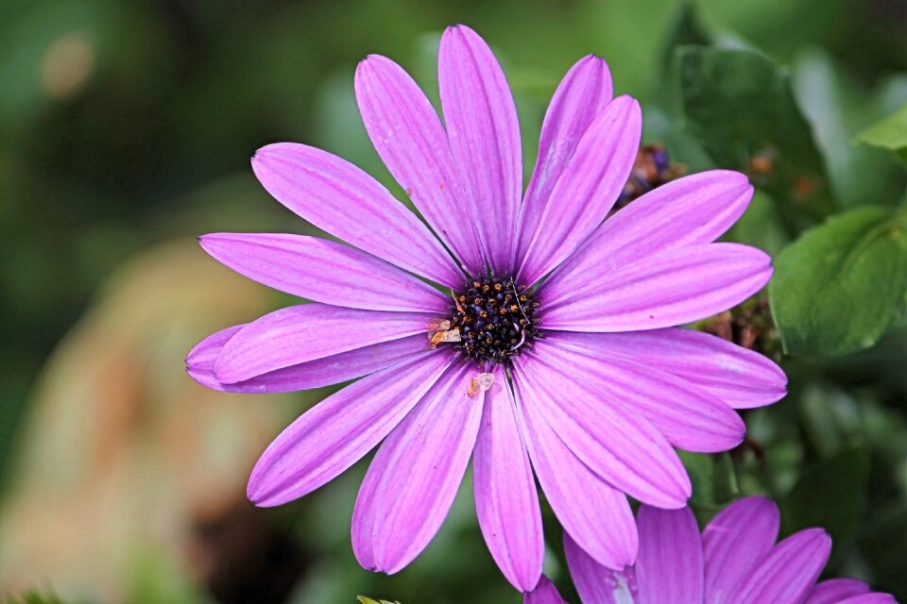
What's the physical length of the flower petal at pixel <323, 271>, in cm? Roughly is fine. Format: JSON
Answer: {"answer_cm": 3}
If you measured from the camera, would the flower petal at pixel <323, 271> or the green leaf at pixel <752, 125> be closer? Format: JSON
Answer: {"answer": "flower petal"}
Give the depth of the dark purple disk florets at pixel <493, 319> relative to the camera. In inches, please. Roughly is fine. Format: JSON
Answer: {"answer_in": 7}
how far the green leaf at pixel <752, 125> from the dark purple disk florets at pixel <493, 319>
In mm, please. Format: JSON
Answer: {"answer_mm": 47}
